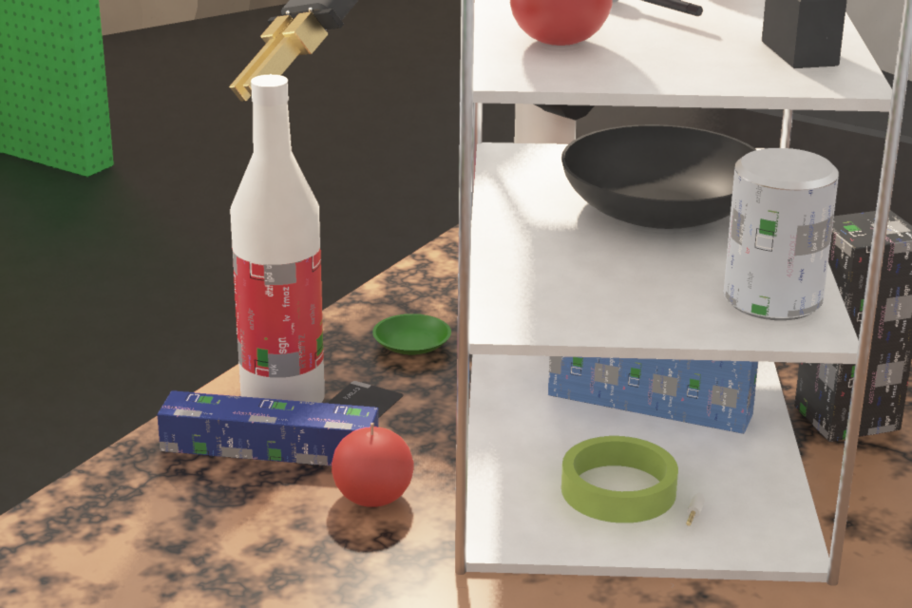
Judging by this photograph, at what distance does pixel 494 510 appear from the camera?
52.37 inches

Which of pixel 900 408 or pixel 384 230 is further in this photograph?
pixel 384 230

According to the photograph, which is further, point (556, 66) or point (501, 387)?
point (501, 387)

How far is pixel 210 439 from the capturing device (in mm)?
1408

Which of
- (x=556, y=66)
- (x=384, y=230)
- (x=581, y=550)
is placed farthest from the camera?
(x=384, y=230)

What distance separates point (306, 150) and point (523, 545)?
2765 mm

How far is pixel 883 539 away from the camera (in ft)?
4.31

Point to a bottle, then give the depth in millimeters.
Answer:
[276,261], 1407 millimeters

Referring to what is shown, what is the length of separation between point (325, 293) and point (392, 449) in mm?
1971

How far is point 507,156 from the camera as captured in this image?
1.51 meters

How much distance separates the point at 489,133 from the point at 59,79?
1.04 meters

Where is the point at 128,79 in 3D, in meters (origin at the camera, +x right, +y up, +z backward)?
(-0.873, 0.599, -4.415)

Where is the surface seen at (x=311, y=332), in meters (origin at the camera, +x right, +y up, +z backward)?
(-0.127, -0.025, -1.453)

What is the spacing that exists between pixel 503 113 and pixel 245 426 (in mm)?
2886

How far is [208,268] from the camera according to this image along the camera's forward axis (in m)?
3.37

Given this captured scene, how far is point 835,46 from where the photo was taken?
1.14 m

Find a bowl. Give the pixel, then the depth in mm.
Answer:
(411,333), 1611 mm

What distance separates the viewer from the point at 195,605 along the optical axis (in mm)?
1229

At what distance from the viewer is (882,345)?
4.644 ft
